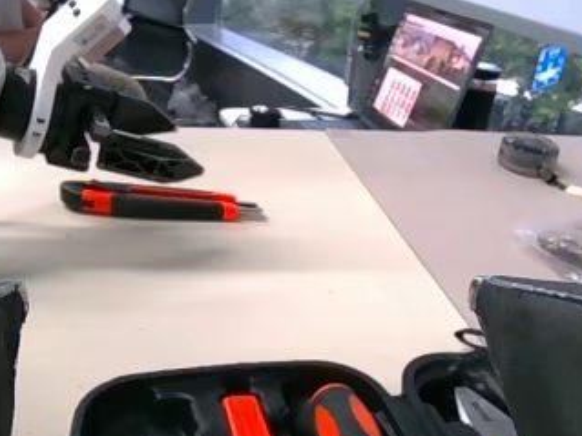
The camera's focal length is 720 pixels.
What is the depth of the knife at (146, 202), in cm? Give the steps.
Real span ≈ 15.8 cm
Opposite edges: (60, 196), (260, 210)
Span in the image = √((260 − 60)² + (210 − 196)²) = 200 px
Depth = focal length × real span ÷ span in the image = 720 × 15.8 ÷ 200 = 56.9 cm
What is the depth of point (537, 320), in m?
0.084
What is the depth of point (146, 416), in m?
0.329
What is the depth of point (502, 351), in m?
0.095
